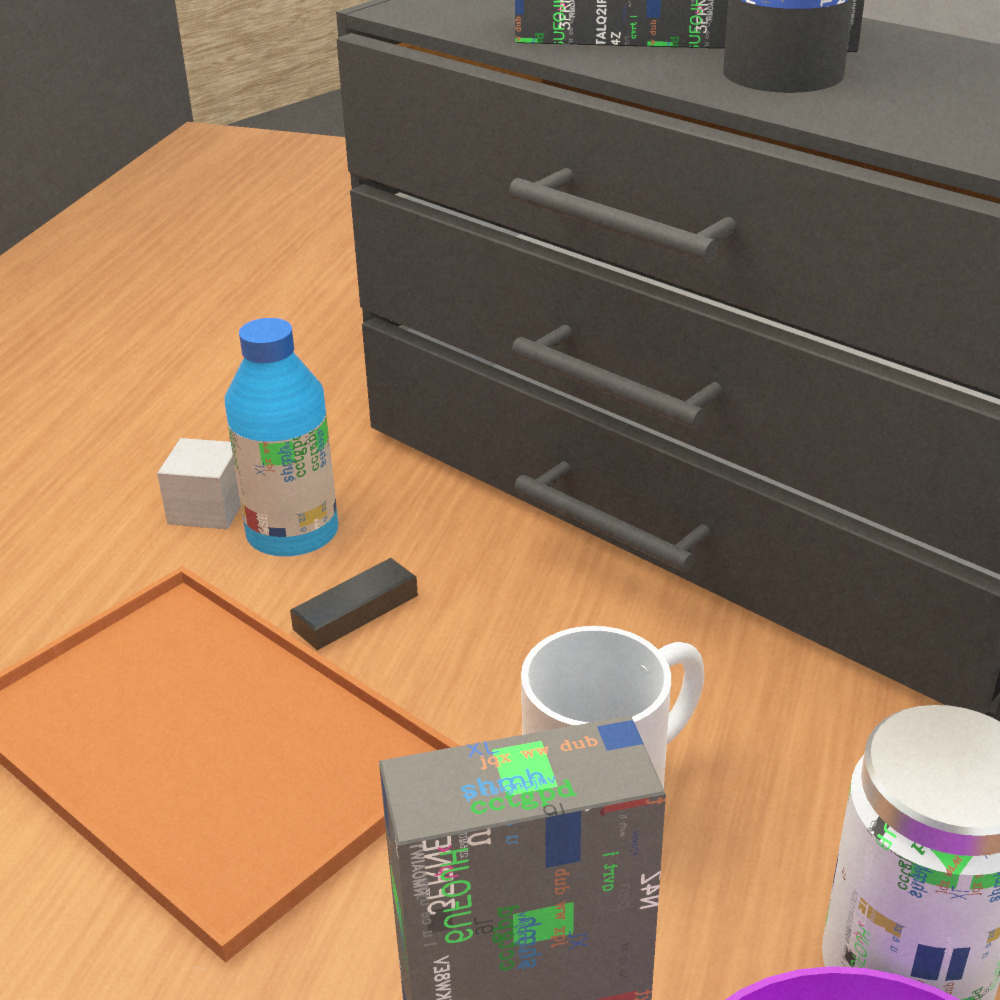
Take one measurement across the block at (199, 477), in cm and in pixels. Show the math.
Actual size ≈ 5.4 cm
Edge pixels: (196, 526), (202, 440)
Size in pixels = sqrt((202 - 196)^2 + (526 - 440)^2) = 86 px
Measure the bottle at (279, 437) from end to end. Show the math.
Actual size ≈ 14.6 cm
Edge pixels: (261, 318), (298, 554)
Size in pixels = sqrt((298 - 261)^2 + (554 - 318)^2) = 239 px
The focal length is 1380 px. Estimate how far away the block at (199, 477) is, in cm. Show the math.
Depth = focal length * actual size / size in pixels = 1380 * 5.4 / 86 = 86.7 cm
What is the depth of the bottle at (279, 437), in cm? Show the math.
Depth = focal length * actual size / size in pixels = 1380 * 14.6 / 239 = 84.3 cm
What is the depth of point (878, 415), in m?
0.657
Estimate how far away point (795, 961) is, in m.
0.598
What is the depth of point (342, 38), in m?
0.788
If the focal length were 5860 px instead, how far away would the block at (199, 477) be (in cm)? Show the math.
Depth = focal length * actual size / size in pixels = 5860 * 5.4 / 86 = 368.0 cm
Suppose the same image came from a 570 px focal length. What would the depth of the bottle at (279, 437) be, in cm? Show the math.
Depth = focal length * actual size / size in pixels = 570 * 14.6 / 239 = 34.8 cm
